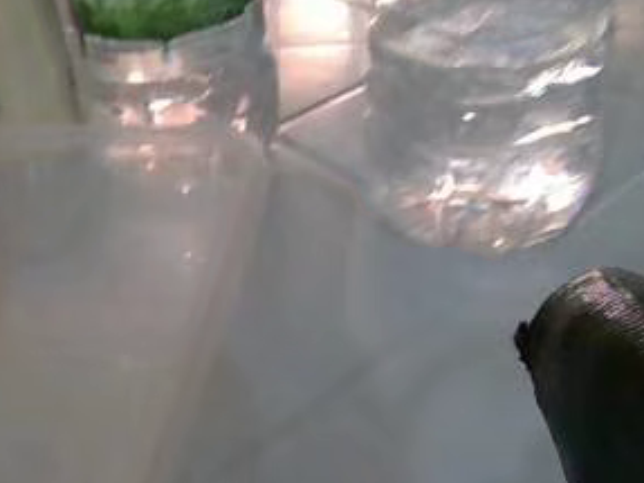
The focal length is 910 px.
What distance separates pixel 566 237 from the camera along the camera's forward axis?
26.2 centimetres

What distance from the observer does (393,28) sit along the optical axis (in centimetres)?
24.3

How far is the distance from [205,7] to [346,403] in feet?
0.45

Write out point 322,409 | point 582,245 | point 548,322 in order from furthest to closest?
point 582,245
point 322,409
point 548,322

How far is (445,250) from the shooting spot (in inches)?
9.96

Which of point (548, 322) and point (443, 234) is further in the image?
point (443, 234)

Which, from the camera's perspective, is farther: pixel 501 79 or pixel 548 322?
pixel 501 79

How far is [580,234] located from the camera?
0.866 feet

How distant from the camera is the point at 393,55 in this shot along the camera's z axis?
24.7cm

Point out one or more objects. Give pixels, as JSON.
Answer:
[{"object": "clear container", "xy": [57, 351]}]

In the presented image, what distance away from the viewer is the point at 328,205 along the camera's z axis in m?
0.27

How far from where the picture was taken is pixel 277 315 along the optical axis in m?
0.23

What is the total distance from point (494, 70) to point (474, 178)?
1.21 inches

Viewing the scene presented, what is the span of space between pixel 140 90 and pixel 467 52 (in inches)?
4.33

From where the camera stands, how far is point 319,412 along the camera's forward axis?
8.04 inches

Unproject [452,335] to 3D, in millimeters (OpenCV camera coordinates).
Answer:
(30, 23, 224)

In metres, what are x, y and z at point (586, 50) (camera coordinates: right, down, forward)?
(0.060, -0.044, 0.224)

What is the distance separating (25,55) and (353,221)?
0.12 metres
